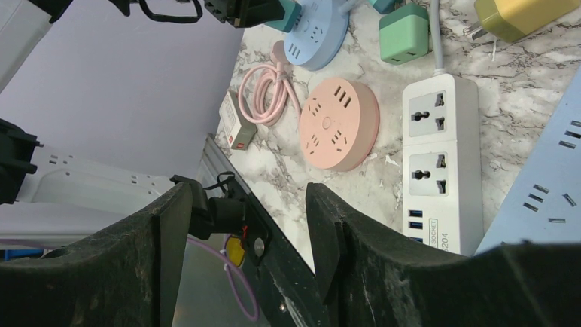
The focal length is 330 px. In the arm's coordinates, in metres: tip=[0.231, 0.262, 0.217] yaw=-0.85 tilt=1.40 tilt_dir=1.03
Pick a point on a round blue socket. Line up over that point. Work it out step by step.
Round blue socket: pixel (314, 40)
Where the gripper would land: (476, 215)
Gap right in the image ≈ -0.137 m
Gap up in the image ≈ 0.238 m
Image right, in the arm's axes = (cos(yaw), sin(yaw)) = (cos(-0.85), sin(-0.85)) = (0.660, -0.751)
Image up, in the arm's axes = (-sin(yaw), cos(yaw)) = (0.751, 0.660)
Move = gap right × image right + gap up × image up = -0.137 × (0.660, -0.751) + 0.238 × (0.751, 0.660) = (0.088, 0.260) m
Goal = tip + move = (0.231, 0.262) + (0.088, 0.260) = (0.319, 0.522) m
Length of the move = √(0.088² + 0.260²) = 0.274 m
Lined up before moving (within 0.02 m)? 0.274 ≥ 0.02, so no
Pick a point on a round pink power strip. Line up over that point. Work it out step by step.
Round pink power strip: pixel (340, 111)
Where the gripper would land: (476, 215)
Gap right in the image ≈ -0.111 m
Gap up in the image ≈ 0.128 m
Image right, in the arm's axes = (cos(yaw), sin(yaw)) = (cos(-0.85), sin(-0.85)) = (0.660, -0.751)
Image up, in the arm's axes = (-sin(yaw), cos(yaw)) = (0.751, 0.660)
Move = gap right × image right + gap up × image up = -0.111 × (0.660, -0.751) + 0.128 × (0.751, 0.660) = (0.023, 0.168) m
Goal = tip + move = (0.231, 0.262) + (0.023, 0.168) = (0.254, 0.430) m
Length of the move = √(0.023² + 0.168²) = 0.170 m
Lined up before moving (within 0.02 m)? 0.170 ≥ 0.02, so no
